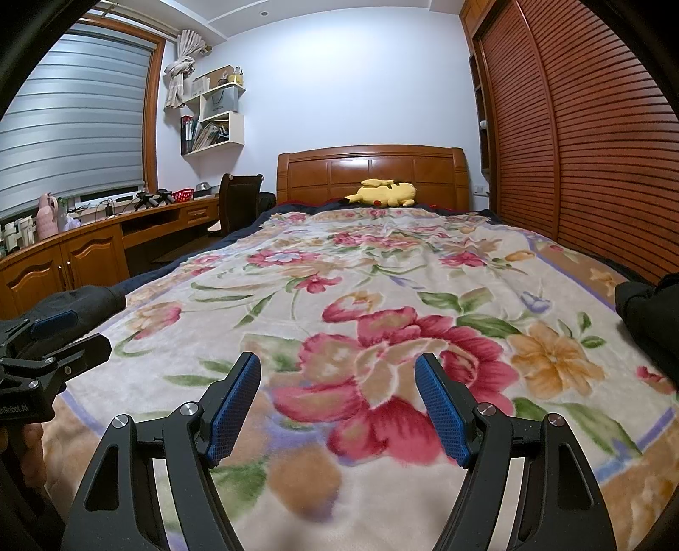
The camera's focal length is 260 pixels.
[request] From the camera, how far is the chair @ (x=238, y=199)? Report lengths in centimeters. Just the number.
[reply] 149.1
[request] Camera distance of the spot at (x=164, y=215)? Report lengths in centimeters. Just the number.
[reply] 142.7
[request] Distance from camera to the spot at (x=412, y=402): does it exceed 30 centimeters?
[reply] No.
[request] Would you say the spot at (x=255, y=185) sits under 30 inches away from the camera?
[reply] No.
